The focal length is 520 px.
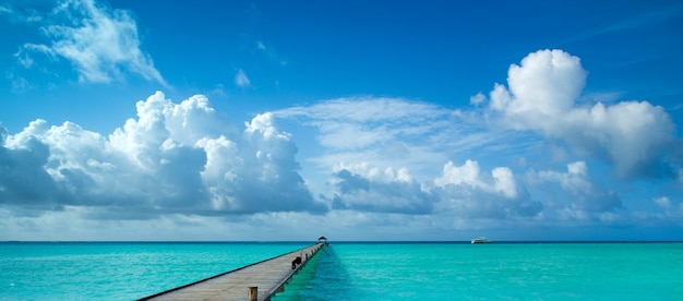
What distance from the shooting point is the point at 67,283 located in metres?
33.2

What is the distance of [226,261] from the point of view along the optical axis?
65.5 meters

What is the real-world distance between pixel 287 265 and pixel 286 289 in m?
7.84

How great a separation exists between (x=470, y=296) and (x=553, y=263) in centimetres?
3199

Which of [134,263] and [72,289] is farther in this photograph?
[134,263]

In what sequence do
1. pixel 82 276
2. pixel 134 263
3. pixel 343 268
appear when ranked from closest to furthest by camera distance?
pixel 82 276 < pixel 343 268 < pixel 134 263

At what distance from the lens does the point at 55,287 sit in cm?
3081

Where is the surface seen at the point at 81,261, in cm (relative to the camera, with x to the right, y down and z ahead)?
(-3079, 1310, 6141)

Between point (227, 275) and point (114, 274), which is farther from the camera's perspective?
point (114, 274)

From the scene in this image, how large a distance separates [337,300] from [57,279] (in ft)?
73.4

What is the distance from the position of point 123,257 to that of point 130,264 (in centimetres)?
1858

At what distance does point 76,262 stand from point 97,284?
30.4m

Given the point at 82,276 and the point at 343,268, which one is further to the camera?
the point at 343,268

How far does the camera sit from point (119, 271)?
44375 mm

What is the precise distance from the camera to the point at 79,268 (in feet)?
154

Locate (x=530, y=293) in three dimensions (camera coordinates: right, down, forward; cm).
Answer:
(987, 748, 2706)

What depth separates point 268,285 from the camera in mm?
22656

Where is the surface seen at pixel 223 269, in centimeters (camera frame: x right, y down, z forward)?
(-1088, 1098, 4772)

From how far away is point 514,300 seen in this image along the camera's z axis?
978 inches

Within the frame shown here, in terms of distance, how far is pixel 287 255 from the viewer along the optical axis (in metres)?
52.4

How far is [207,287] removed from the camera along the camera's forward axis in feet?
68.8

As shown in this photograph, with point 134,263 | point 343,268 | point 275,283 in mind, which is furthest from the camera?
point 134,263

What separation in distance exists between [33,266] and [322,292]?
125 ft
